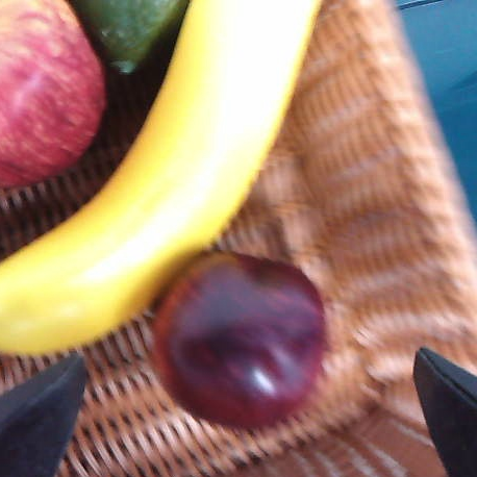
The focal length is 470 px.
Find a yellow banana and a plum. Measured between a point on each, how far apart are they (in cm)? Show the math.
Yellow banana: pixel (149, 197), depth ≈ 15.5 cm
Plum: pixel (239, 340), depth ≈ 13.7 cm
Difference in the image plane ≈ 5.3 cm
Depth difference = 15.5 − 13.7 = 1.8 cm
Straight-line distance = √(difference in the image plane² + depth difference²) = √(5.3² + 1.8²) = 5.6 cm
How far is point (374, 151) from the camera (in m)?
0.171
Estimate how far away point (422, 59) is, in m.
0.223
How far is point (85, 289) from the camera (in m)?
0.151
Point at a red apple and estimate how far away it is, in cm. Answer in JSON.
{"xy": [5, 95], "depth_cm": 13.2}
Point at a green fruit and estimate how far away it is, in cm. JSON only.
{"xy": [124, 26], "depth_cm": 16.1}
